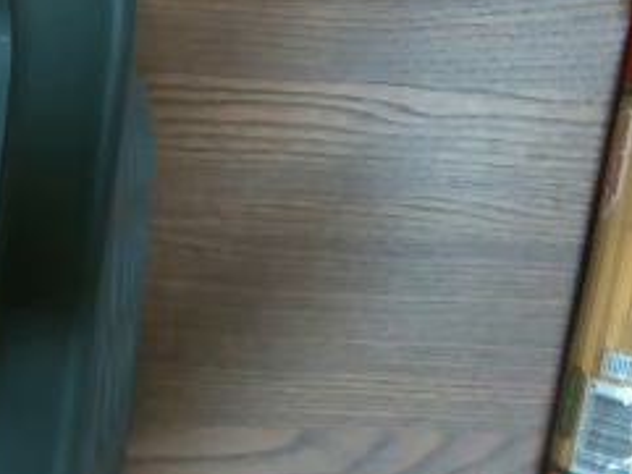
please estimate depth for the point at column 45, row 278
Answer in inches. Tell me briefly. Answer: 5.4 inches.
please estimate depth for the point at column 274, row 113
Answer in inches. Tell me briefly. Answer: 15.5 inches.
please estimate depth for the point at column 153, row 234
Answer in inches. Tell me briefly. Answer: 15.8 inches.
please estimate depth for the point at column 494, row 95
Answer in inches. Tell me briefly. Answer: 15.4 inches.
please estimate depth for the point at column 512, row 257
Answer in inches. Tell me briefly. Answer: 15.8 inches.
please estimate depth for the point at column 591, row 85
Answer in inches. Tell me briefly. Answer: 15.4 inches.
